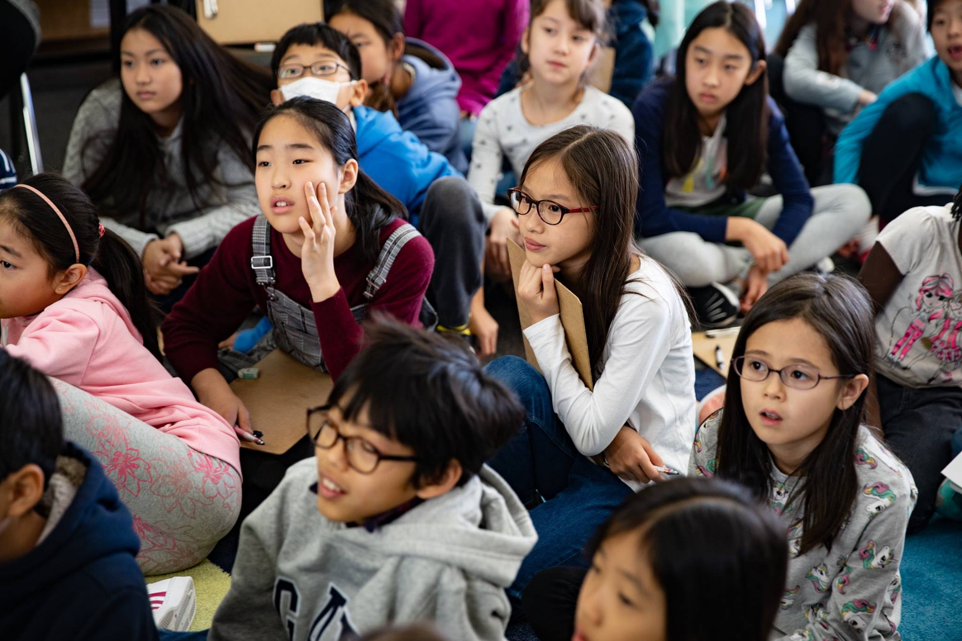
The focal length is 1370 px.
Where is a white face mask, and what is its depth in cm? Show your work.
Pixel: (314, 88)
Endpoints: (281, 88), (356, 81)
Size in pixels = √((356 − 281)² + (88 − 81)²) = 75 px
Real size ≈ 13.3 cm
Depth = focal length × real size ÷ size in pixels = 1370 × 13.3 ÷ 75 = 242.9 cm
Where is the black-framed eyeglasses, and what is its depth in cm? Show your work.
Pixel: (785, 373)
Endpoints: (731, 363), (857, 375)
Size in pixels = √((857 − 731)² + (375 − 363)²) = 127 px
Real size ≈ 16.0 cm
Depth = focal length × real size ÷ size in pixels = 1370 × 16.0 ÷ 127 = 172.6 cm
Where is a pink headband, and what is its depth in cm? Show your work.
Pixel: (58, 215)
Endpoints: (22, 182), (79, 261)
Size in pixels = √((79 − 22)² + (261 − 182)²) = 97 px
Real size ≈ 14.1 cm
Depth = focal length × real size ÷ size in pixels = 1370 × 14.1 ÷ 97 = 199.1 cm
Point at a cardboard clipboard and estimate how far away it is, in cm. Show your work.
Pixel: (566, 321)
Endpoints: (508, 240), (593, 388)
Size in pixels = √((593 − 508)² + (388 − 240)²) = 171 px
Real size ≈ 24.2 cm
Depth = focal length × real size ÷ size in pixels = 1370 × 24.2 ÷ 171 = 193.9 cm
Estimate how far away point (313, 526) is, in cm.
161.5
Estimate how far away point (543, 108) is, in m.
2.82
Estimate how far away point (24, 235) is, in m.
1.96
